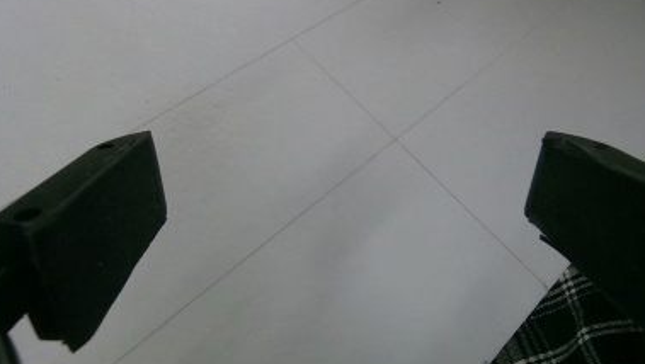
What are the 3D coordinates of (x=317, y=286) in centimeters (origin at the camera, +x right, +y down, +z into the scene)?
(-0.2, 4.9, 17.4)

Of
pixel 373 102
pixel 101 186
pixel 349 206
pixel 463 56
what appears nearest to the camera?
pixel 101 186

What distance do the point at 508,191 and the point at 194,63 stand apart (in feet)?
0.637

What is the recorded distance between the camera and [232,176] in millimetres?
192

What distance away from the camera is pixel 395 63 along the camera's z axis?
232 millimetres

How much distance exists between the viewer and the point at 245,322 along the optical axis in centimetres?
16.5

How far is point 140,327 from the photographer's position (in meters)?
0.160

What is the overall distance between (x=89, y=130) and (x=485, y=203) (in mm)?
216

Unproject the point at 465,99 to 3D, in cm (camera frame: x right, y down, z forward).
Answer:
(8.7, -5.0, 22.5)

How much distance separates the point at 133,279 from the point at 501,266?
0.177 metres

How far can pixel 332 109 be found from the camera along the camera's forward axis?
21.4 cm

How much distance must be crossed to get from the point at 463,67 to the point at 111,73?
213mm

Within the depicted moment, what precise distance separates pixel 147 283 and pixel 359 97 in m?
0.149

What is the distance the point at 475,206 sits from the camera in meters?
0.198

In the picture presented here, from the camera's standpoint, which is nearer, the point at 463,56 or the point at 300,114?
the point at 300,114

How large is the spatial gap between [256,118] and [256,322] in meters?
0.107

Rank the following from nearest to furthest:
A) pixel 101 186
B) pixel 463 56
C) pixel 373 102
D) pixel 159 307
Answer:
1. pixel 101 186
2. pixel 159 307
3. pixel 373 102
4. pixel 463 56

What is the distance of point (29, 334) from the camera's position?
0.508 feet

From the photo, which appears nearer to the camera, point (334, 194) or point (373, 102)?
point (334, 194)

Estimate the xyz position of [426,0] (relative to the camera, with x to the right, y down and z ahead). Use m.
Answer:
(0.072, -0.127, 0.256)

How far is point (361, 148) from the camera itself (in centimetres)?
20.5

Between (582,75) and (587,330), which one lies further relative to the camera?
(582,75)

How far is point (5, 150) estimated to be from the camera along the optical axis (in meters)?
0.187
